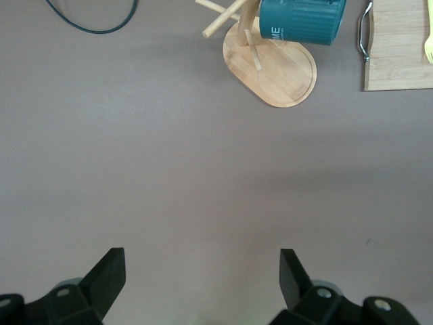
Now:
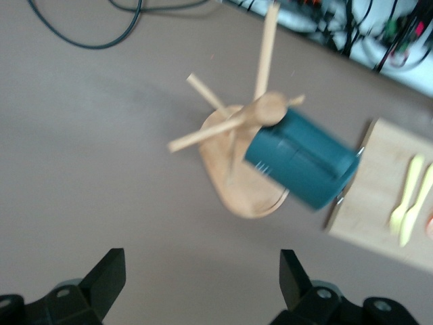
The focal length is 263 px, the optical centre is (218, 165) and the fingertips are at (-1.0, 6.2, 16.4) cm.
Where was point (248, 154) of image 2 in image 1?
[261, 28]
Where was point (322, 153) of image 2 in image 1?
out of view
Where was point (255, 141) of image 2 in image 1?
[261, 11]
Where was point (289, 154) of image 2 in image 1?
[290, 5]
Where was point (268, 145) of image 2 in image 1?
[273, 7]
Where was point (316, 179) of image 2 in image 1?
[317, 13]
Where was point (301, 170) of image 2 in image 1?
[304, 14]
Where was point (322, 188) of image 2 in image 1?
[325, 19]
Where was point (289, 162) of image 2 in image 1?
[292, 12]
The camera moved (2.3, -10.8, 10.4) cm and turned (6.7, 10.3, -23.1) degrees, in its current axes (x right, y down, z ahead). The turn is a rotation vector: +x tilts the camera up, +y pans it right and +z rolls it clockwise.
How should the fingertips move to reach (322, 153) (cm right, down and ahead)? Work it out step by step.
Match in image 1: out of view, so can't triangulate
Depth ≈ 23.8 cm
Right of the camera = (x − centre x) × depth ÷ focal length = (322 − 218) × 23.8 ÷ 263 = 9.4 cm
Down from the camera = (y − centre y) × depth ÷ focal length = (153 − 165) × 23.8 ÷ 263 = -1.1 cm
From the fingertips = (right, down, depth) − fingertips = (9.4, -1.1, 23.8) − (-1.0, 6.2, 16.4) = (10.4, -7.3, 7.4) cm
Would closing now pinch that exact spot? no
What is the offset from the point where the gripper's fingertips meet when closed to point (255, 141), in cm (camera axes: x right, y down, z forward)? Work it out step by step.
Match in image 1: (261, 11)
Lens distortion: small
Corrected for the turn = (261, 11) rotated by (-6.7, -10.3, 23.1) degrees = (260, 70)
Disparity in y = 70 − 141 = -71 px
Pixels from centre = 70 − 165 = -95 px
Depth = (focal length × move down − pixels from centre × move ahead) ÷ disparity = (263 × (-10.8) − (-95) × 10.4) ÷ (-71) = (-2840.4 − (-988)) ÷ (-71) = -1852.4 ÷ (-71) = 26.1 cm
Right of the camera = (x − centre x) × depth ÷ focal length = (255 − 218) × 26.1 ÷ 263 = 3.7 cm
Down from the camera = (y − centre y) × depth ÷ focal length = (141 − 165) × 26.1 ÷ 263 = -2.4 cm
From the fingertips = (right, down, depth) − fingertips = (3.7, -2.4, 26.1) − (-1.0, 6.2, 16.4) = (4.7, -8.6, 9.7) cm
Would closing now pinch that exact spot? no
